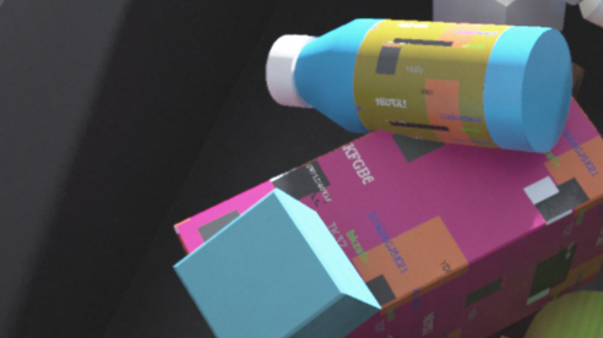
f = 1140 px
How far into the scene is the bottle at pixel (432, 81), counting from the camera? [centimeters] Approx. 42.3 centimeters.
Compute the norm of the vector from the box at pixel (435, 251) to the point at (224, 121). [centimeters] Approx. 24.3 centimeters.
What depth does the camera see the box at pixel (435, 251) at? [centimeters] Approx. 42.4 centimeters.
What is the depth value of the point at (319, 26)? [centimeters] Approx. 66.9 centimeters.
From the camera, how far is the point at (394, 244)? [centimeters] Approx. 42.7 centimeters.
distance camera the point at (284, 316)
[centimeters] Approx. 36.8 centimeters.
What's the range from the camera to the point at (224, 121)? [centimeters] Approx. 64.1 centimeters.
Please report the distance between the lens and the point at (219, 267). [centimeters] Approx. 37.9 centimeters.
